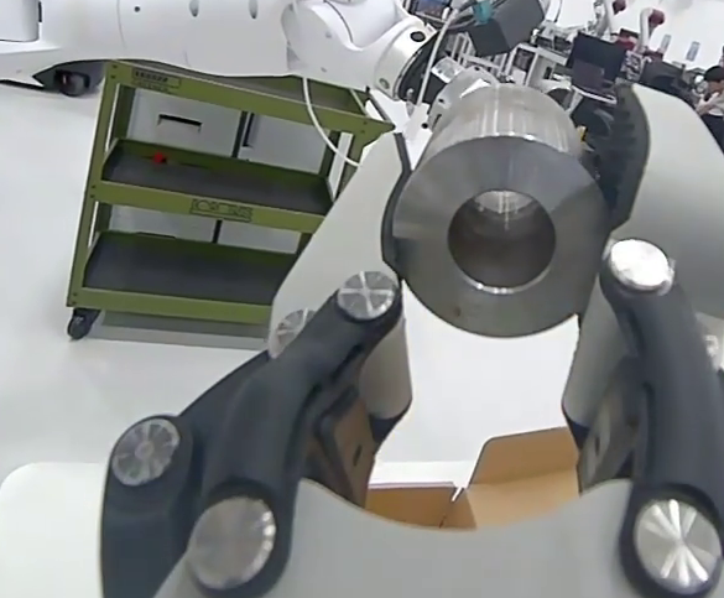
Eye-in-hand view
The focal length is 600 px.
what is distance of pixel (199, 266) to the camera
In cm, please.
I'd estimate 191.9 centimetres.
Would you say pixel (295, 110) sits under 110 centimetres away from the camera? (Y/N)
N
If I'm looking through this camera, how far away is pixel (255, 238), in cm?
I'd say 203.3 centimetres.
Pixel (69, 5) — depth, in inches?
Roughly 19.5 inches from the viewpoint.
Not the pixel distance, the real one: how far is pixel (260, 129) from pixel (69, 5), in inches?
Straight line: 53.5 inches.
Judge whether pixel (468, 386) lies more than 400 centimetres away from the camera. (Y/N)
N
